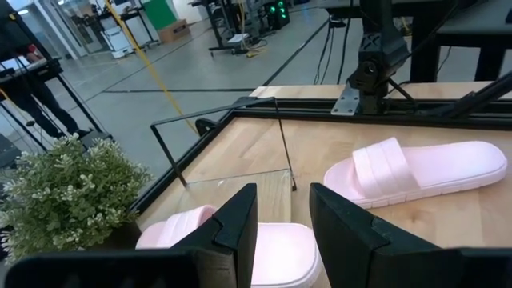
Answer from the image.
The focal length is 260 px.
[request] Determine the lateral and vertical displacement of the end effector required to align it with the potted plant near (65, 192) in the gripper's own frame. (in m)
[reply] left: 0.249 m; down: 0.106 m
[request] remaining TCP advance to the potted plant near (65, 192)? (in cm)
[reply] 18.0 cm
